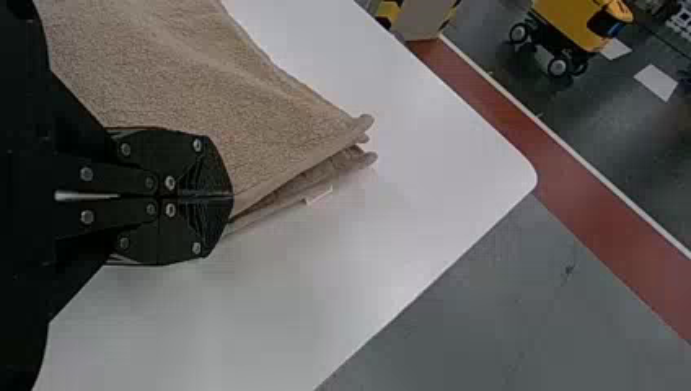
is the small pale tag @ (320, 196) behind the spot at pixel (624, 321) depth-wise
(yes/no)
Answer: No.
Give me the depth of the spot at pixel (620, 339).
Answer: 1.549 meters.
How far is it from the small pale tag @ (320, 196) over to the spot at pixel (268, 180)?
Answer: 0.050 meters.
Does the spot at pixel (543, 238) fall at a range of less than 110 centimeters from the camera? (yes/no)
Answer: No.
